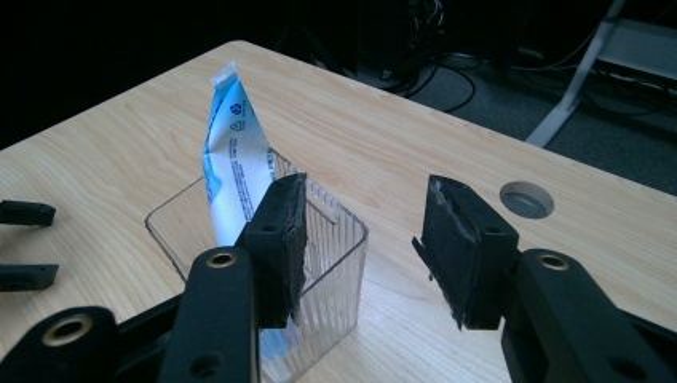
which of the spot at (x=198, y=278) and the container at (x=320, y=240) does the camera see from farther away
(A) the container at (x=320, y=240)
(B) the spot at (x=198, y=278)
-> A
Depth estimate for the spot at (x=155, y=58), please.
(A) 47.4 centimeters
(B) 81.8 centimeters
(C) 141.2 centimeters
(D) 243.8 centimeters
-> B
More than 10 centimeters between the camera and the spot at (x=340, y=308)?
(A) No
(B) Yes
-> B
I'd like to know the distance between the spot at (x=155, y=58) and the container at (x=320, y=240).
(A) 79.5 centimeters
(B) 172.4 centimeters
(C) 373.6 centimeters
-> A
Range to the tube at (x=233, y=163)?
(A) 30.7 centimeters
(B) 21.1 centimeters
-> B
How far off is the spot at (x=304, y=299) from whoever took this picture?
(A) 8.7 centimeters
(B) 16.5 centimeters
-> B
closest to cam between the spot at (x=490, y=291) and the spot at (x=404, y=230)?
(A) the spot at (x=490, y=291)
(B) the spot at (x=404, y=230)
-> A
